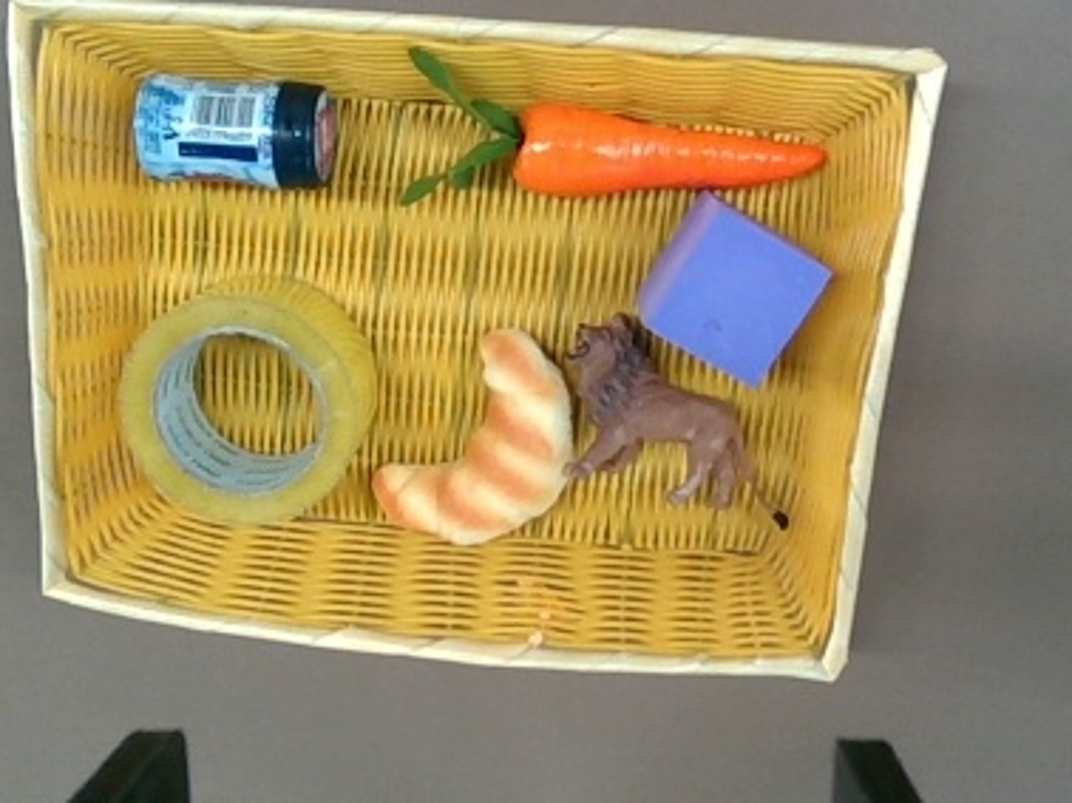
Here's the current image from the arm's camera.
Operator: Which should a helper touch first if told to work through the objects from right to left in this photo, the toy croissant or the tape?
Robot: The toy croissant.
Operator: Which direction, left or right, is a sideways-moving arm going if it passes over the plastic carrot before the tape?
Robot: Left.
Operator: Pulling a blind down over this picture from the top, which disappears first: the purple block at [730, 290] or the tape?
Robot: The purple block.
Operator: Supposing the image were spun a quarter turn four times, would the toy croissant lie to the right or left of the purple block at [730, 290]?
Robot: Left.
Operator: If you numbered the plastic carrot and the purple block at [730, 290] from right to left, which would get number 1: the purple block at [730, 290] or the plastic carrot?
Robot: The purple block.
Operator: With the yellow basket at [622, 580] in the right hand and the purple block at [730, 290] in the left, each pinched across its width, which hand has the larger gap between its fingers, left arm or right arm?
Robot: Right arm.
